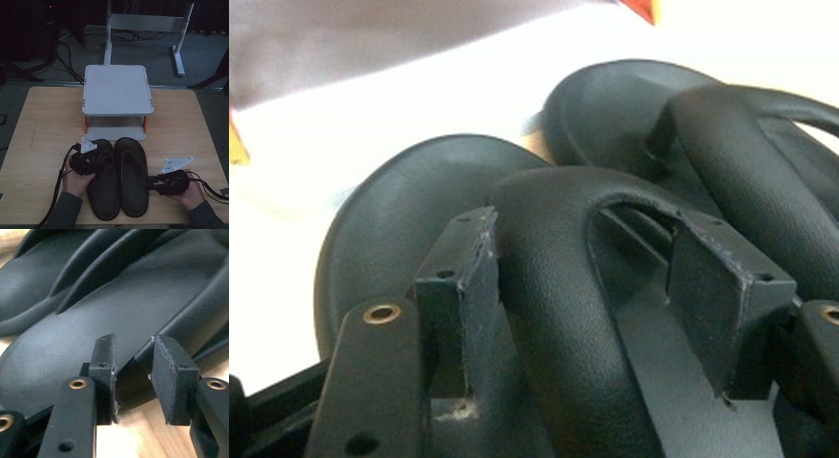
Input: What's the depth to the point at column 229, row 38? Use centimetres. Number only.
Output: 22.1
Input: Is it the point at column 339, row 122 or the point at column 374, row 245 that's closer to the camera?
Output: point at column 374, row 245
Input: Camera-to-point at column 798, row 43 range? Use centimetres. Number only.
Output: 29.8
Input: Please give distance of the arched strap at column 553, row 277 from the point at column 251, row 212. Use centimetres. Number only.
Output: 14.9
